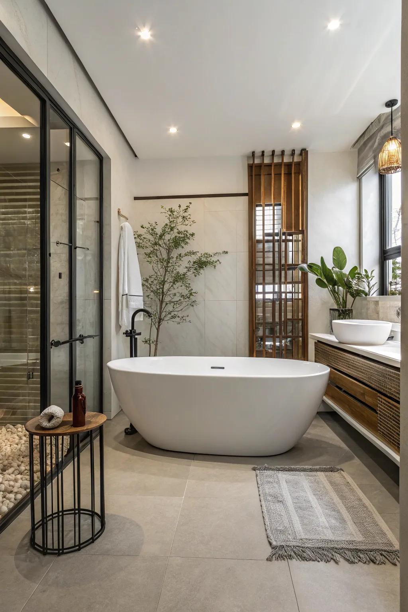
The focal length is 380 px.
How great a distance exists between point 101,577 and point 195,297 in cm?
304

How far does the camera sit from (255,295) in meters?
4.18

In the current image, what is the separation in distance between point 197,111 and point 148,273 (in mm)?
1782

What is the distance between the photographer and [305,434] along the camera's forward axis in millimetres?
3068

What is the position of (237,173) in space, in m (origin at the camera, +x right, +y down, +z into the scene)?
(0.38, -1.50, 4.28)

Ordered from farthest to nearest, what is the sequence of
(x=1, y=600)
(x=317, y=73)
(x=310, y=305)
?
(x=310, y=305) > (x=317, y=73) > (x=1, y=600)

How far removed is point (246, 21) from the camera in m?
2.26

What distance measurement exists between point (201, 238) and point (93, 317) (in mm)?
1624

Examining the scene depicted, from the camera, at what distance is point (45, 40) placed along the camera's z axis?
2.18 metres

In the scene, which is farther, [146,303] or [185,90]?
[146,303]

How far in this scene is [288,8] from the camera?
217 centimetres

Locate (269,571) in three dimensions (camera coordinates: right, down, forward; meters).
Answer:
(0.27, 1.08, 1.54)

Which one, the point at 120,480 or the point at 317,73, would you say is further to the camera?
the point at 317,73

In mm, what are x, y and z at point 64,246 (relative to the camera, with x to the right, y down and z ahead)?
(-976, -416, 2643)

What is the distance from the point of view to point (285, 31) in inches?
92.4

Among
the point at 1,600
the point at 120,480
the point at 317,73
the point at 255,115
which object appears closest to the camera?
the point at 1,600

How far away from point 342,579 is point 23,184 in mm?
2410

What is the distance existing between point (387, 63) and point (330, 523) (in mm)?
2944

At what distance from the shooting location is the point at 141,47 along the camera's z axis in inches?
97.7

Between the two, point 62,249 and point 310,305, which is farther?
point 310,305

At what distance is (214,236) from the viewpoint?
14.0 feet

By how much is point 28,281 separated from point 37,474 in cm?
114

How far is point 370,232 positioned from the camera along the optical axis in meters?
3.98
